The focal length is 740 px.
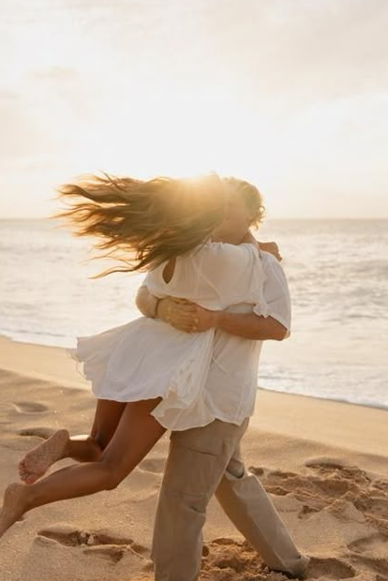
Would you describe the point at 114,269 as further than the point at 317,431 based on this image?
No

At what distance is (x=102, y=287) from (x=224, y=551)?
1567cm

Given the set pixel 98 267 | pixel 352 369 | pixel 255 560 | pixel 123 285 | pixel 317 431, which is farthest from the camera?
pixel 98 267

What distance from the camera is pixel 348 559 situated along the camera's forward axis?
367 cm

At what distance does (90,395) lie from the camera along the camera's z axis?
649cm

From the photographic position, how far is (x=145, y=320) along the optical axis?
10.7 feet

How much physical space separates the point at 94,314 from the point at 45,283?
7083mm

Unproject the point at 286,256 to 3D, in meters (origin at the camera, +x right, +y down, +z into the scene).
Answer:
(4.75, -1.76, 37.98)

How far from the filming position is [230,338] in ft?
10.3

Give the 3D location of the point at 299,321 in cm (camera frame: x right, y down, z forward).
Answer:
(188, 56, 1314)

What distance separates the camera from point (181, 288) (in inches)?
123

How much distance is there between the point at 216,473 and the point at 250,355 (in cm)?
52

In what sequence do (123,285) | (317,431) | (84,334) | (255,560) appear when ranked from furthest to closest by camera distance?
(123,285)
(84,334)
(317,431)
(255,560)

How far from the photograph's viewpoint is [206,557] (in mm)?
3742

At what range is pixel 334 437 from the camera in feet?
19.2

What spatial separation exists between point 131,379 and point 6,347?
724 cm

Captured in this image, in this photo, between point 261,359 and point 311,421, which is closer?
point 311,421

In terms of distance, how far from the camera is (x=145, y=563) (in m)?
3.63

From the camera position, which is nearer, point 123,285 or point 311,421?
point 311,421

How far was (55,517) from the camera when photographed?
411cm

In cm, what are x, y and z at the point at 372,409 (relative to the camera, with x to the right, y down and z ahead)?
(168, 113, 694)

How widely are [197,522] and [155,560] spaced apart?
263 mm

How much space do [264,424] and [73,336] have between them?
584 cm
